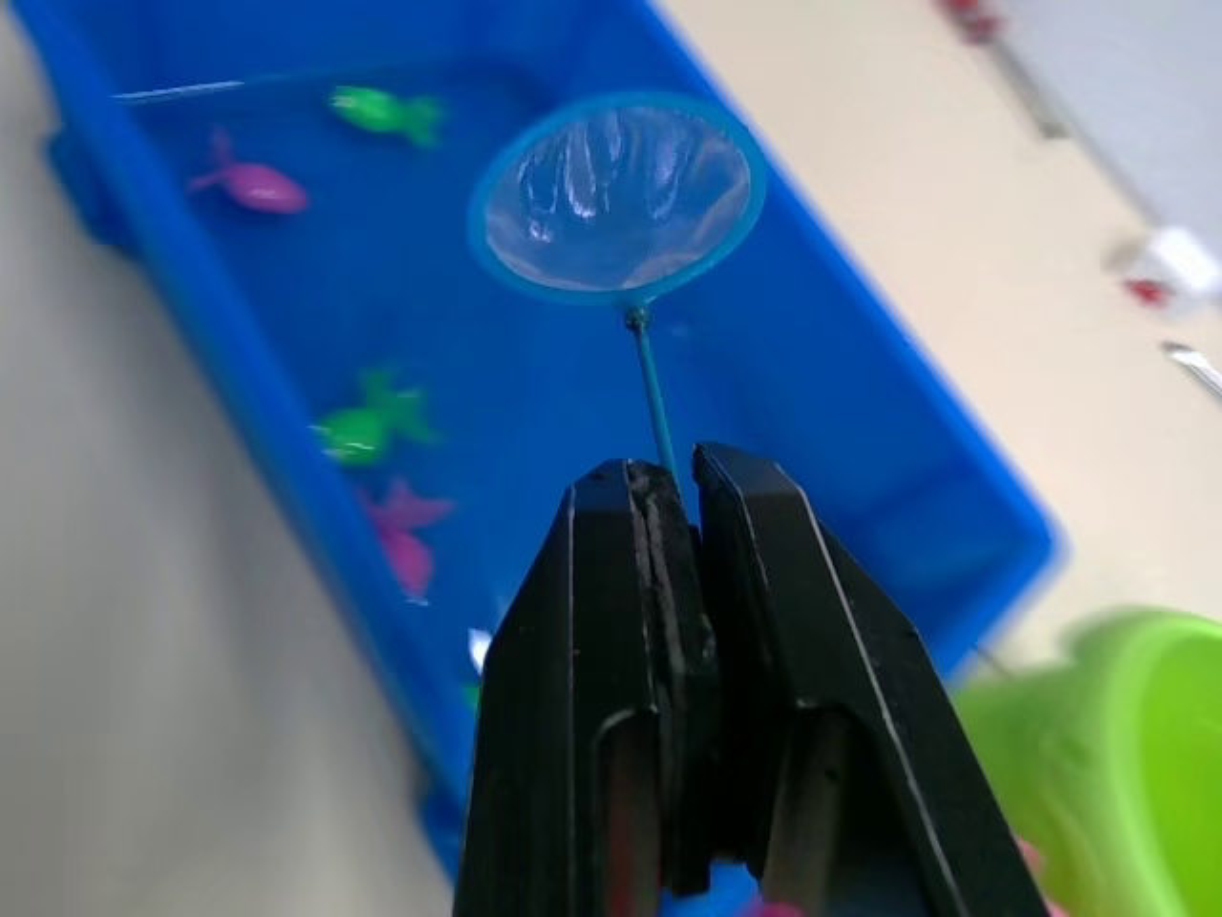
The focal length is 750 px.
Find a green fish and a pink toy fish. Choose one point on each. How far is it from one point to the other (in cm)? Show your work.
Green fish: pixel (371, 109), depth ~ 25.6 cm
Pink toy fish: pixel (256, 186), depth ~ 22.6 cm
Gap across the image ~ 4.5 cm
Depth gap = 25.6 - 22.6 = 3.0 cm
Distance = sqrt(gap across the image**2 + depth gap**2) = sqrt(4.5**2 + 3.0**2) = 5.4 cm
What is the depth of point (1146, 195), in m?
0.52
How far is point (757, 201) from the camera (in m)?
0.18
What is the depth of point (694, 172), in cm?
18.7
